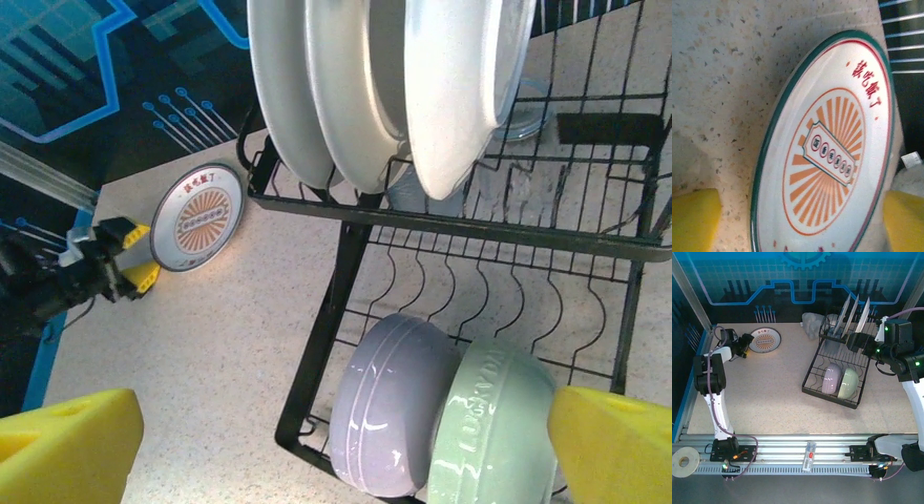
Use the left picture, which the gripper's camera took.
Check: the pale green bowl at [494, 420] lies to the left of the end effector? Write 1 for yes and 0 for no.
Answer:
0
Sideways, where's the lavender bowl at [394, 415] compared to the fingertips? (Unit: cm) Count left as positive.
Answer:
-3.9
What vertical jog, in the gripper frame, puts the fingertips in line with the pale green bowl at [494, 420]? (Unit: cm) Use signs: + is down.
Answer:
13.7
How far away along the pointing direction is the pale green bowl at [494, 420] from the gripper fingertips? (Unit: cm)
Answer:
11.9
